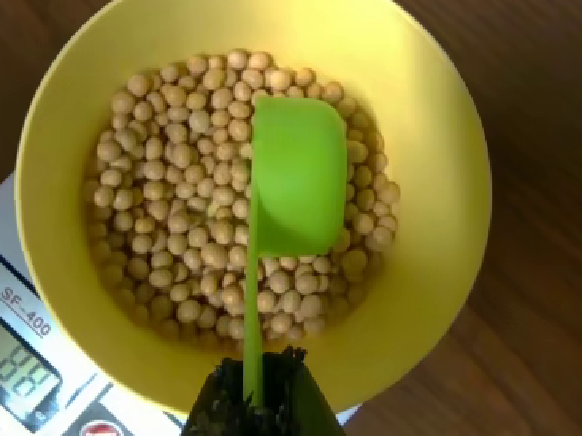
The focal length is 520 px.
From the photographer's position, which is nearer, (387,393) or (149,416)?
(149,416)

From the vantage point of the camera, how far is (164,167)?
15.9 centimetres

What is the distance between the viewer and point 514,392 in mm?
220

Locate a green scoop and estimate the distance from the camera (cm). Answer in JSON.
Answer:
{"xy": [297, 168], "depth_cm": 12.6}

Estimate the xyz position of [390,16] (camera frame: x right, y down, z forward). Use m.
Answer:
(0.026, -0.053, 0.139)

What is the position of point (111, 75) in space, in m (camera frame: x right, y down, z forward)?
(-0.051, -0.041, 0.144)

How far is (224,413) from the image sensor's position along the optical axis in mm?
77

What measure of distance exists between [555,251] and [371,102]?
118 mm

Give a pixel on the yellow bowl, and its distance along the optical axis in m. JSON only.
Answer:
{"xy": [59, 152], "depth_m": 0.135}

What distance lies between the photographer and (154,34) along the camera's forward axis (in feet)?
0.47

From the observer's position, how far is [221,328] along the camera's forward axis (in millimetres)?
156

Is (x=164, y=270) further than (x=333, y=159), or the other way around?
(x=164, y=270)

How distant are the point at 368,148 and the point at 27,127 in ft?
0.34

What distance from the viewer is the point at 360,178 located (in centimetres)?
17.0

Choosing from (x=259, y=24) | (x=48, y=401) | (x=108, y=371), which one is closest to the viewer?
(x=108, y=371)

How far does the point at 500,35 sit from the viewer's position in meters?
0.23

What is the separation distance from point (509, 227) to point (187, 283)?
0.14 metres

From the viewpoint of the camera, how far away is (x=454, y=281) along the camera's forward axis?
5.53 inches

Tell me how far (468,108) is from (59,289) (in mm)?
115
